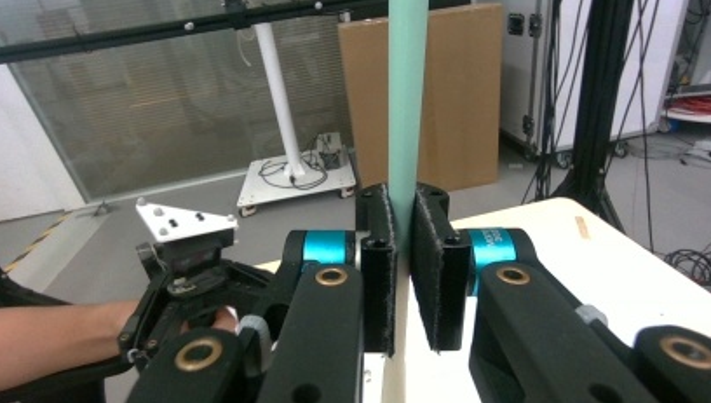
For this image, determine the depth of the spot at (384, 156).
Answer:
2.02 m
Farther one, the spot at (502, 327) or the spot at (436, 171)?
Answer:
the spot at (436, 171)
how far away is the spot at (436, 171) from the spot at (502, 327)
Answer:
2.06 m
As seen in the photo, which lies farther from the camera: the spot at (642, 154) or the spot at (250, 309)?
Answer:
the spot at (642, 154)
